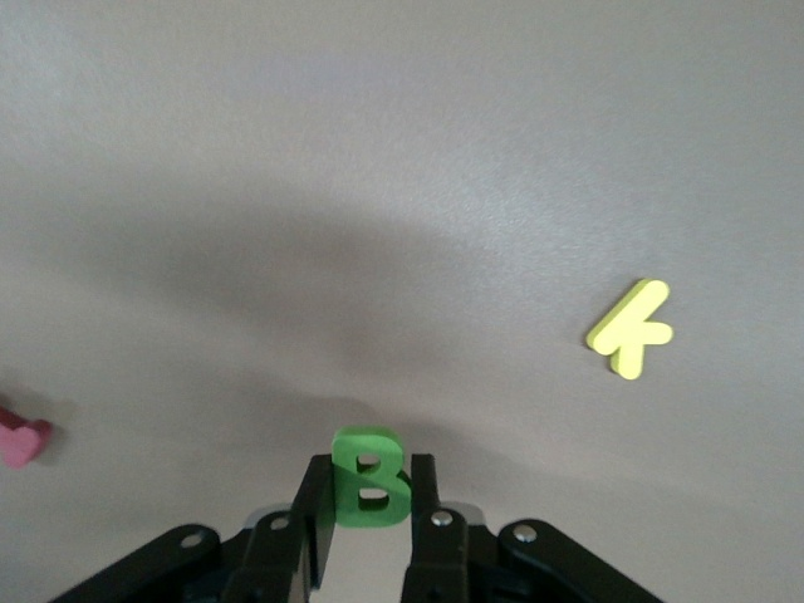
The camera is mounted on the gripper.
<question>Depth reading at the small chunky green foam letter located at (372, 484) in millimetres?</question>
<answer>It's about 148 millimeters away.</answer>
<question>Could a parallel gripper set to 40 millimeters close around the small chunky green foam letter located at (372, 484)? Answer yes or no.</question>
<answer>yes</answer>
<question>How long is the small chunky green foam letter located at (372, 484) physically in millimetres?</question>
<answer>I'd put the small chunky green foam letter located at (372, 484) at 32 millimeters.</answer>
